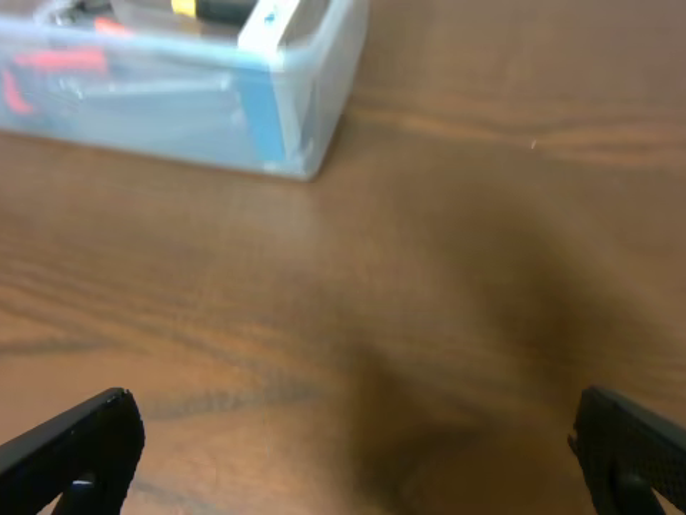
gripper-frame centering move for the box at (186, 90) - left by 3 inches, up by 2 inches
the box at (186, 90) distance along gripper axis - 7 inches
